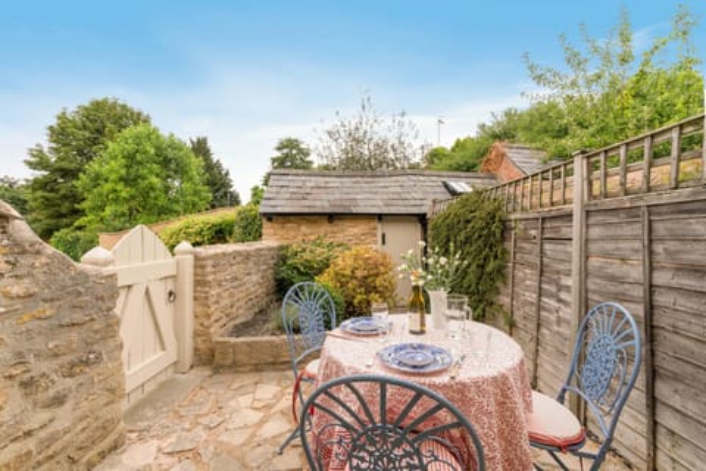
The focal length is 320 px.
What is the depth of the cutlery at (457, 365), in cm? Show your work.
Endpoints: (462, 353), (451, 379)
True size ~ 14.5 cm
Size in pixels = sqrt((462 - 451)**2 + (379 - 353)**2) = 28 px
Distance = focal length * true size / size in pixels = 320 * 14.5 / 28 = 165.7 cm
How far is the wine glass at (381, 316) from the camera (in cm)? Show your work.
Endpoints: (380, 302), (381, 337)
True size ~ 26.7 cm
Size in pixels = sqrt((381 - 380)**2 + (337 - 302)**2) = 35 px
Distance = focal length * true size / size in pixels = 320 * 26.7 / 35 = 244.1 cm
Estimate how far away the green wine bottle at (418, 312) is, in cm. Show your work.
Endpoints: (416, 283), (417, 334)
True size ~ 36.3 cm
Size in pixels = sqrt((417 - 416)**2 + (334 - 283)**2) = 51 px
Distance = focal length * true size / size in pixels = 320 * 36.3 / 51 = 227.8 cm
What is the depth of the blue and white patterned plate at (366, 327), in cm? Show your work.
Endpoints: (339, 326), (387, 326)
True size ~ 34.4 cm
Size in pixels = 387 - 339 = 48 px
Distance = focal length * true size / size in pixels = 320 * 34.4 / 48 = 229.3 cm
